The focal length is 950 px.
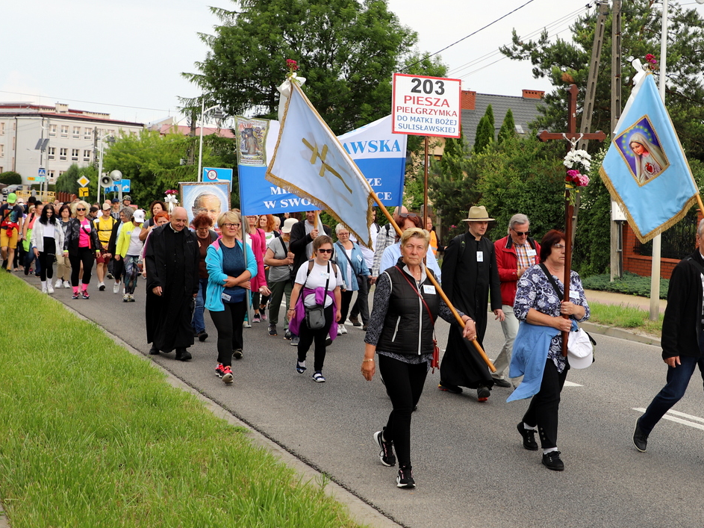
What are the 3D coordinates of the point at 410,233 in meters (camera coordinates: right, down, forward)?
(0.41, -0.21, 6.48)

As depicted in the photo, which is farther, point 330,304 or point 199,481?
point 330,304

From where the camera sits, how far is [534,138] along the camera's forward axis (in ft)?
99.4

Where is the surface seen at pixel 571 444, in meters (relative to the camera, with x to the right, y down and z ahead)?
(1.74, 1.43, 7.40)

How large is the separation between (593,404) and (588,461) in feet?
7.43

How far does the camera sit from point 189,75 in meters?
43.2

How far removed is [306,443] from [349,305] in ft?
24.4

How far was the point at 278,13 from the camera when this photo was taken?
4123 cm

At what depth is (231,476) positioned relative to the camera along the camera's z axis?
5816mm

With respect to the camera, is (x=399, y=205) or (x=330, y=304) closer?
(x=330, y=304)

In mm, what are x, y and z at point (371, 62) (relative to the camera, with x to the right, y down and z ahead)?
(864, -8866, 41455)

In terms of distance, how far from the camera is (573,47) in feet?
112

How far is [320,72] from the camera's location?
4101 cm

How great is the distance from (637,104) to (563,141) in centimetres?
1857

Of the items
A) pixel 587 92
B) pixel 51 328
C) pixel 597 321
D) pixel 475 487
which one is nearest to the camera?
pixel 475 487

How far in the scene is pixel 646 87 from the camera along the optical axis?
928cm

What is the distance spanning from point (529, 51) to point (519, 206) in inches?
404

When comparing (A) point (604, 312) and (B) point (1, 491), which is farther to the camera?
(A) point (604, 312)

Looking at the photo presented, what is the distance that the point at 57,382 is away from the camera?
8.72 metres

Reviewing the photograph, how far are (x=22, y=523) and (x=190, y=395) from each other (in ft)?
11.9

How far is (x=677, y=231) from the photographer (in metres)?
23.4

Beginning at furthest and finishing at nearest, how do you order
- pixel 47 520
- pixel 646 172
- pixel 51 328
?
pixel 51 328
pixel 646 172
pixel 47 520

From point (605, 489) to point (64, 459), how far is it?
3.46 meters
